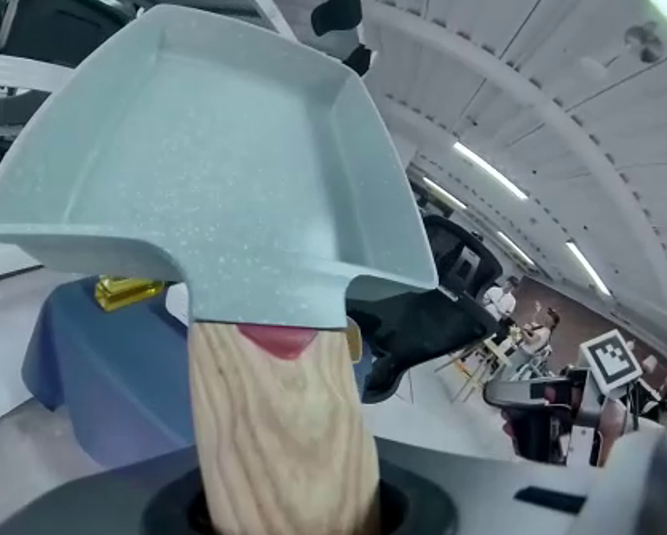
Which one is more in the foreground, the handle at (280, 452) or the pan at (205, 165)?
The handle.

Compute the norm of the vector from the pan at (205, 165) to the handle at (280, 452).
0.145 m.

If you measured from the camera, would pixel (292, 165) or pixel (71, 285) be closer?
Pixel (292, 165).

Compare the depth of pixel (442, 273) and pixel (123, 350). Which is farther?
Pixel (442, 273).

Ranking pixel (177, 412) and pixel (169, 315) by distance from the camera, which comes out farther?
Pixel (169, 315).

